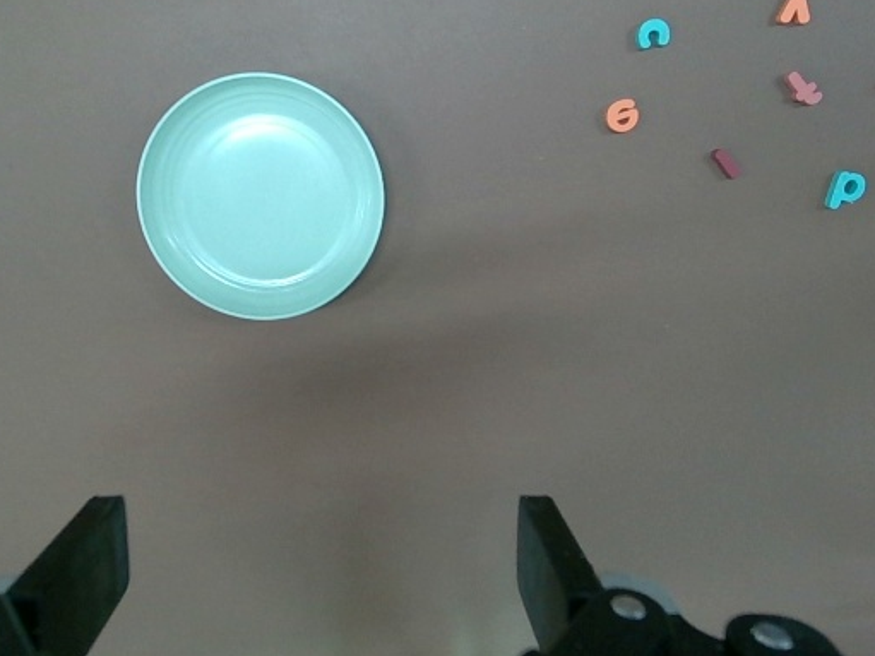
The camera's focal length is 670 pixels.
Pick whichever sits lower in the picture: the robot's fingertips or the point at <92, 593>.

the point at <92, 593>

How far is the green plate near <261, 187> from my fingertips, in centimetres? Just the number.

40.6

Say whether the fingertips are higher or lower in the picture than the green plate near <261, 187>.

lower

